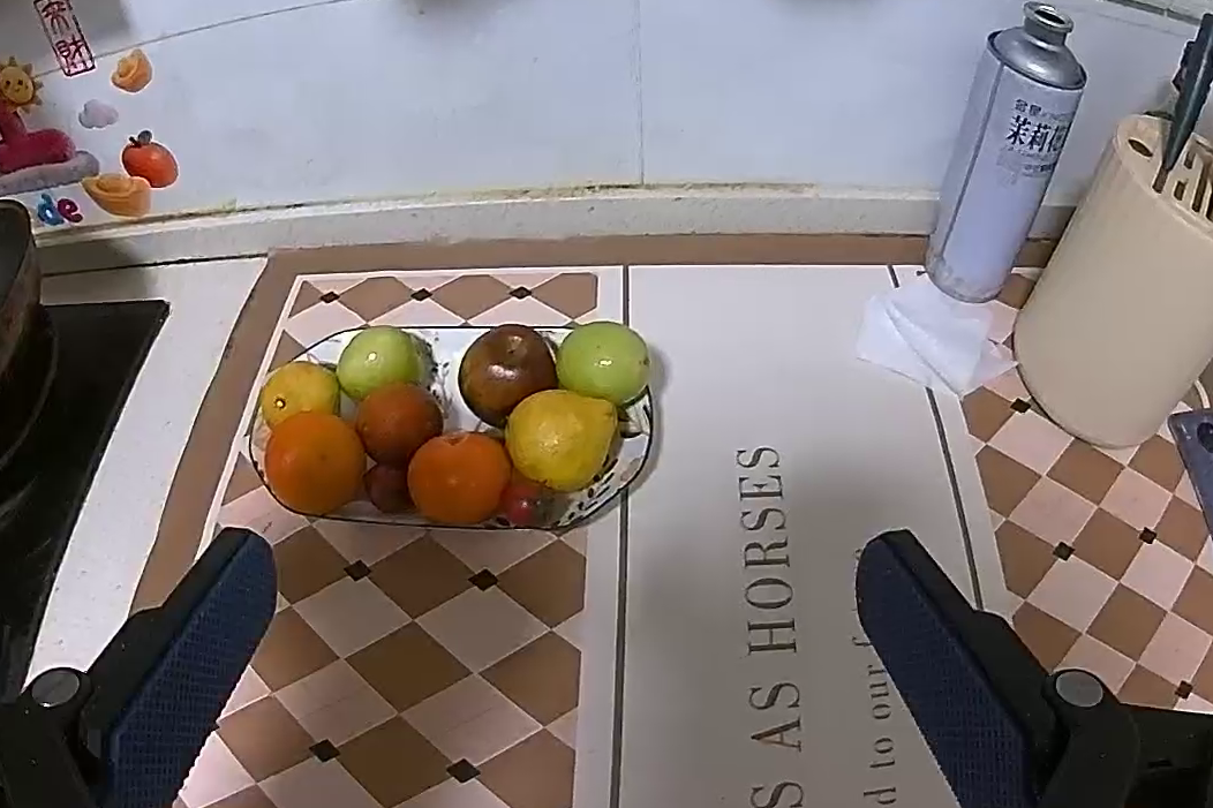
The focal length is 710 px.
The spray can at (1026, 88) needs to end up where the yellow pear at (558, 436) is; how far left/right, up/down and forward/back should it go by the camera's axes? Left by 12.1 in, down by 8.6 in, forward by 0.9 in.
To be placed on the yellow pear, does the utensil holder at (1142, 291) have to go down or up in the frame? Down.
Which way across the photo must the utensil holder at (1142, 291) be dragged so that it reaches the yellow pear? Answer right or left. Left.
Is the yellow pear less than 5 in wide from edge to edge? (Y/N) Y.
